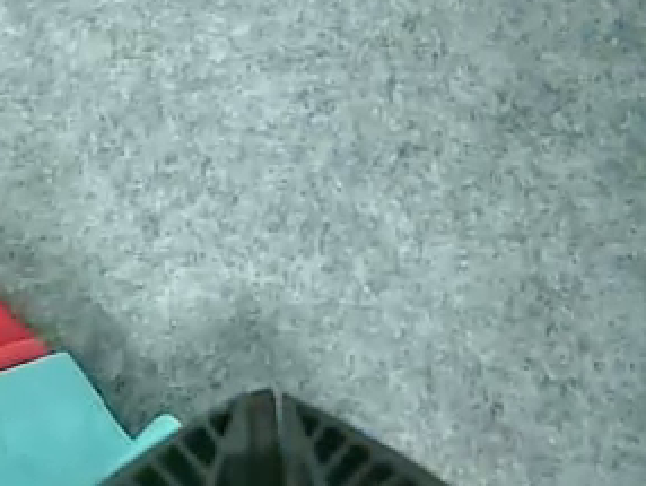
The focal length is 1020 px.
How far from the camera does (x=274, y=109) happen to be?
277 millimetres

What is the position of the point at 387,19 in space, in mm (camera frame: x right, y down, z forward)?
(17, -60, 276)

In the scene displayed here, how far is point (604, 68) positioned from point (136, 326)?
14.3cm

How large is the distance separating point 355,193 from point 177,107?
5.4 centimetres

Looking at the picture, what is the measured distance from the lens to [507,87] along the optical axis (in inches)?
10.74

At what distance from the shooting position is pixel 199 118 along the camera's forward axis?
27.8cm

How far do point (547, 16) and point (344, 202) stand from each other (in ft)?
0.241

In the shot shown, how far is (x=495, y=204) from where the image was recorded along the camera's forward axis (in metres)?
0.272

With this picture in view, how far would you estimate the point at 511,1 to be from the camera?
0.897 ft

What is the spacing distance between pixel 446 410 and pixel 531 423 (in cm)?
2.3

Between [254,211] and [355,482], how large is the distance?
0.558 feet

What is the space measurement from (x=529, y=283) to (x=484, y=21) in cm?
7.1

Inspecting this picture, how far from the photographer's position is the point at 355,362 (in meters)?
0.272

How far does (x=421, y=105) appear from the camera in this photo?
0.274 metres

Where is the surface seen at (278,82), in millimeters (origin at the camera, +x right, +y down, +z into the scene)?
(-12, -44, 277)

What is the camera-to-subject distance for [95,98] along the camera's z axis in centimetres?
28.0

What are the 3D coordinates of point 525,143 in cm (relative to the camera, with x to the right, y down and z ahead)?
(5.4, -2.7, 27.2)

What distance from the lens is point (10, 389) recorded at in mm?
237
